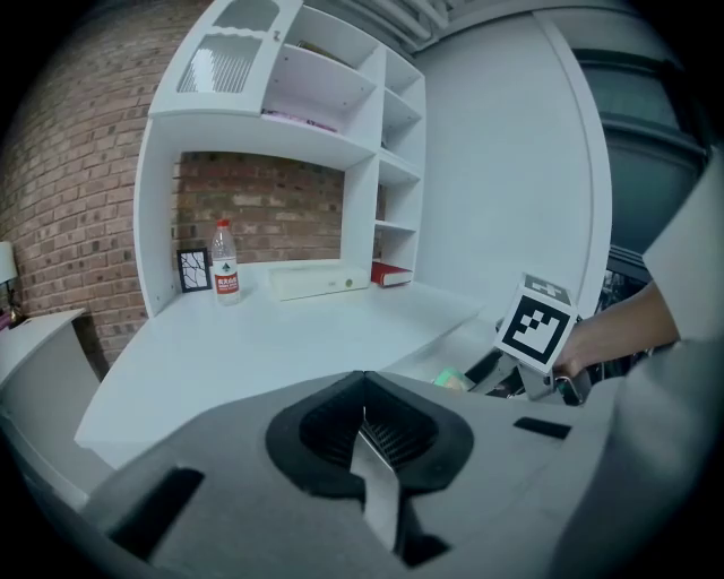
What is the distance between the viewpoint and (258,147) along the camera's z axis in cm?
44.5

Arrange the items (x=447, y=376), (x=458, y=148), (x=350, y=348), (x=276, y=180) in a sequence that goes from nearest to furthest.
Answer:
(x=447, y=376)
(x=350, y=348)
(x=276, y=180)
(x=458, y=148)

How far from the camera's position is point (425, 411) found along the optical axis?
0.061 meters

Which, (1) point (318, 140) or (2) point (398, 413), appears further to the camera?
(1) point (318, 140)

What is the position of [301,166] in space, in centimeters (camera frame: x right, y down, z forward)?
(-27.7, -55.8, 65.7)

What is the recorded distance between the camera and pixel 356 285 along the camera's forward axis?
0.611m

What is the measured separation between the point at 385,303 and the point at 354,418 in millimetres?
429

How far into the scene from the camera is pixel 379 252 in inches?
39.80

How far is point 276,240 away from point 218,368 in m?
0.627

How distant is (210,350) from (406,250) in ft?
2.699

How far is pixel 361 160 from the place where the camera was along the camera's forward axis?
590 mm

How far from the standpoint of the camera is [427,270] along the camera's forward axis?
1137 mm

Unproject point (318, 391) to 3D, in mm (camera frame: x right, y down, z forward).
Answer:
(-23, 54, 80)

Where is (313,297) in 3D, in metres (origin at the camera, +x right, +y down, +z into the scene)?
(-0.149, 0.028, 0.514)

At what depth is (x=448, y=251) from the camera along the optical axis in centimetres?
99.0

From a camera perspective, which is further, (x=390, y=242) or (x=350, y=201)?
(x=390, y=242)

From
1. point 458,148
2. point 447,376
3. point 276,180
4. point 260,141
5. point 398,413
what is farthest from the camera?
point 458,148

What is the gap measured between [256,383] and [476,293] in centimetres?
106.7

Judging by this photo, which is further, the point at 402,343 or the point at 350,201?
the point at 350,201

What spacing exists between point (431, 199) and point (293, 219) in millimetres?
881

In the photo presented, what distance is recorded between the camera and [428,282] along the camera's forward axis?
114.1cm

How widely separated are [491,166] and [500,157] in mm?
73

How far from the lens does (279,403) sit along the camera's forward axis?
6.7cm
